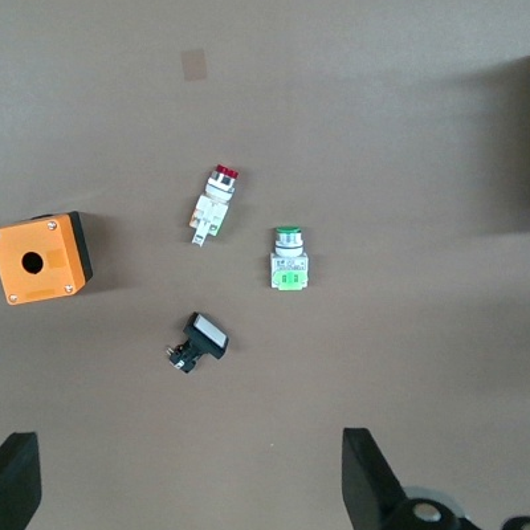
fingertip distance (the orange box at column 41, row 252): 38.0 cm.
